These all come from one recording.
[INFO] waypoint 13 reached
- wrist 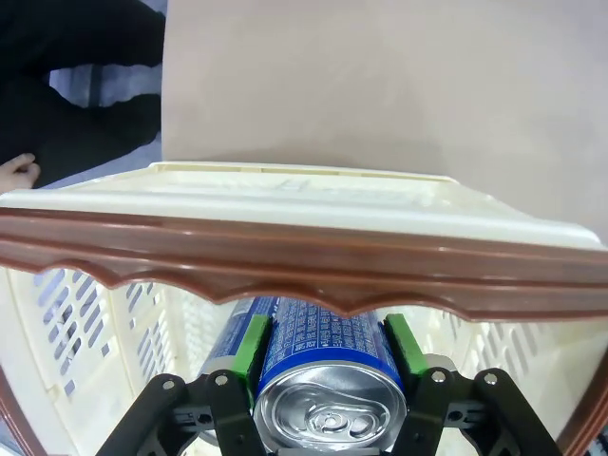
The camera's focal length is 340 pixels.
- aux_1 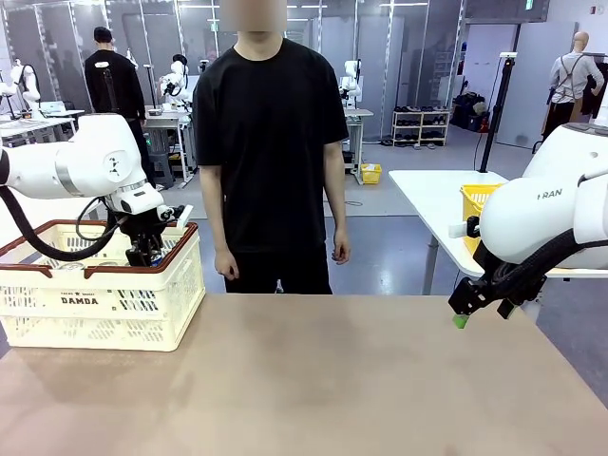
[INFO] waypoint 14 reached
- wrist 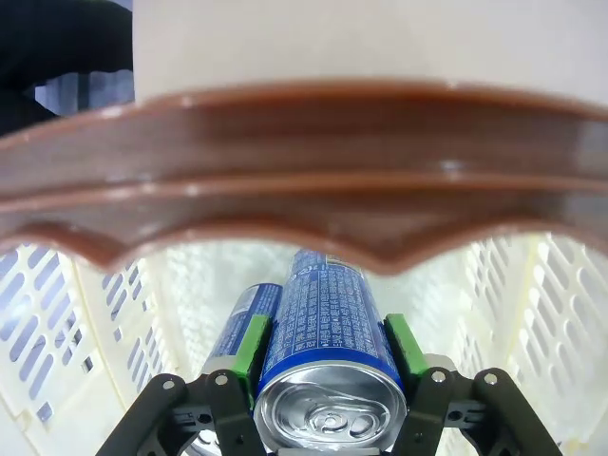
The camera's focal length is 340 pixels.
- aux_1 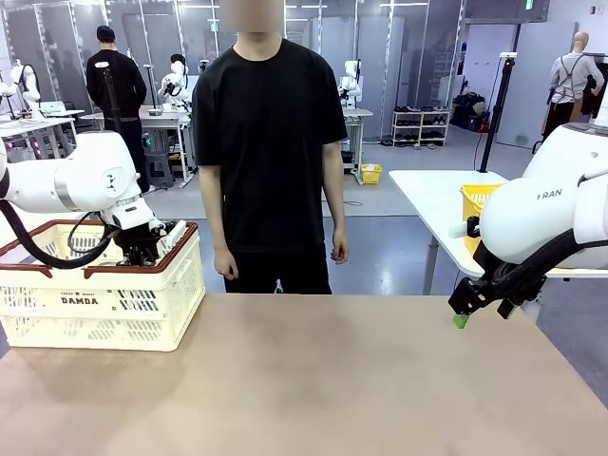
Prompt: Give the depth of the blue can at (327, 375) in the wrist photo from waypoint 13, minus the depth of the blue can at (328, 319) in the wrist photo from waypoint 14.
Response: -0.9 inches

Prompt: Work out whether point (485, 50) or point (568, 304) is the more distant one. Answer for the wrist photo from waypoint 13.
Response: point (485, 50)

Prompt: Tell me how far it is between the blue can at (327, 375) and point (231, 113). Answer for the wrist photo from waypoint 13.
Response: 8.6 inches

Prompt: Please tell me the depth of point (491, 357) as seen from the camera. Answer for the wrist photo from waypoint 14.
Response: 6.8 inches

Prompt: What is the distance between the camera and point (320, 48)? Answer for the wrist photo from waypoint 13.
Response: 9.2 inches

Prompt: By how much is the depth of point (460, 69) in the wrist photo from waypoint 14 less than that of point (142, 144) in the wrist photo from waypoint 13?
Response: 26.6 inches

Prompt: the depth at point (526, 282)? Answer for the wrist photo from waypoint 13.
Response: 2.4 inches

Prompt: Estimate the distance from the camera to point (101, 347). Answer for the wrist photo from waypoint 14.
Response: 6.9 inches

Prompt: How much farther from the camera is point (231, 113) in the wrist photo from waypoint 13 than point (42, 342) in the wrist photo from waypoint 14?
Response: 4.9 inches

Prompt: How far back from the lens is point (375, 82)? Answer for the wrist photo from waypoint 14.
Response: 8.1 inches

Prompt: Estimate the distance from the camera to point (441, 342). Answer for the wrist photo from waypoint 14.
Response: 10.0 inches

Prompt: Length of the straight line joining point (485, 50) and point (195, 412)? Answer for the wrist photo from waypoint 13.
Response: 11.7 inches

